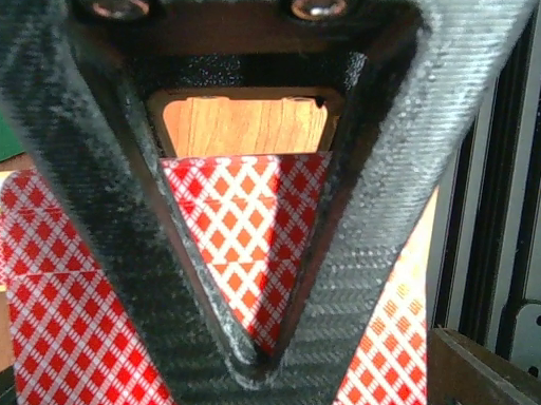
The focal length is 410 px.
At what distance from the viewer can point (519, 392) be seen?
0.06 m

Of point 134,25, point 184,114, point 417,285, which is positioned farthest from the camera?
point 184,114

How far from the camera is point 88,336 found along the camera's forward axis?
2.39 inches

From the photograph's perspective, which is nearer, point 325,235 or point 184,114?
point 325,235

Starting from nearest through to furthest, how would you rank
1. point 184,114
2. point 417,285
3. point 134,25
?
point 134,25 < point 417,285 < point 184,114

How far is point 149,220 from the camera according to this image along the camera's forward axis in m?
0.05

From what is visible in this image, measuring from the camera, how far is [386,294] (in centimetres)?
6.2

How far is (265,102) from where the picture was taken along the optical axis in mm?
239

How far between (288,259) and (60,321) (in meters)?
0.04

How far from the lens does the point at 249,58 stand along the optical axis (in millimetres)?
65

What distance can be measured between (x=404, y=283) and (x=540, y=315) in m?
0.23

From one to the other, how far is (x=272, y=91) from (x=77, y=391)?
0.06 meters

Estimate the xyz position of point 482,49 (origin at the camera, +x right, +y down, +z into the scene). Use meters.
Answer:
(0.021, -0.015, 0.041)

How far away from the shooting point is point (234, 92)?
0.235ft

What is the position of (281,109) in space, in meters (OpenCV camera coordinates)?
(0.006, -0.054, 0.239)

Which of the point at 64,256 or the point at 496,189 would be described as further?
the point at 496,189

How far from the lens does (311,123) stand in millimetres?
241

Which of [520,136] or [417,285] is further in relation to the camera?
[520,136]

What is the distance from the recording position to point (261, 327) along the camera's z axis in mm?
62

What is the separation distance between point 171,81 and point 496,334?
10.16 inches

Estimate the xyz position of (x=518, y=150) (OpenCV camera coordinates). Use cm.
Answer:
(14.7, -3.1, 24.8)
